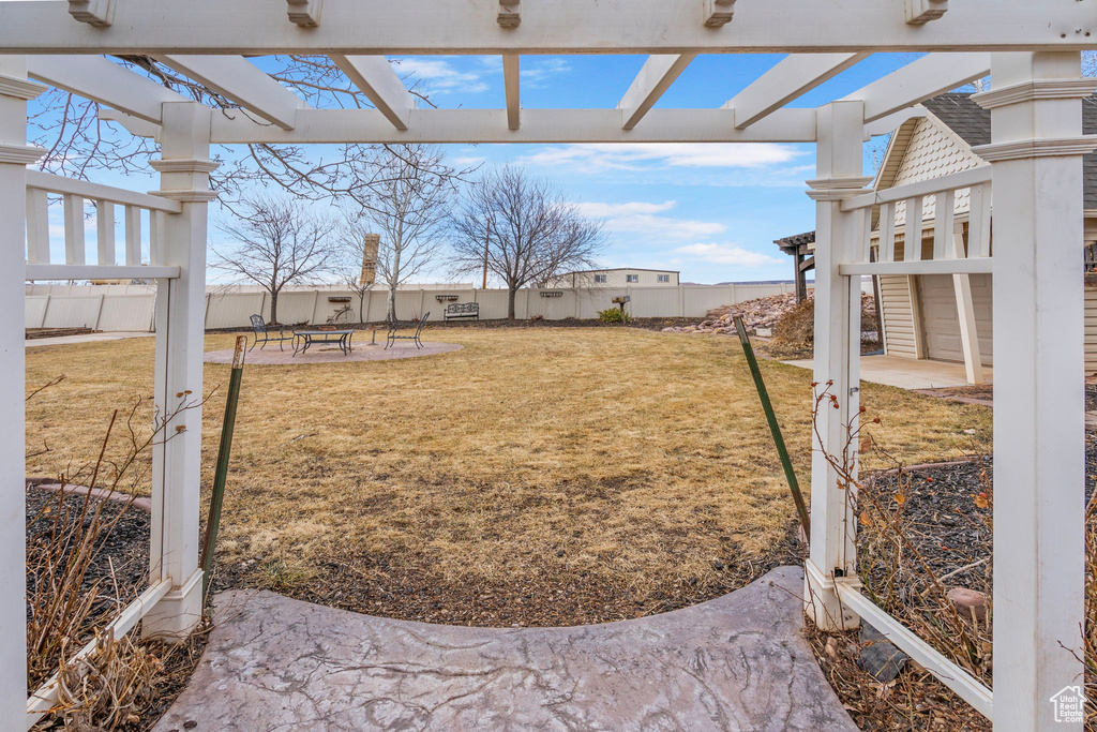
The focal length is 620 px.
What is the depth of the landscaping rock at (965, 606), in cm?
222.1
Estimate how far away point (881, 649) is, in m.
2.16
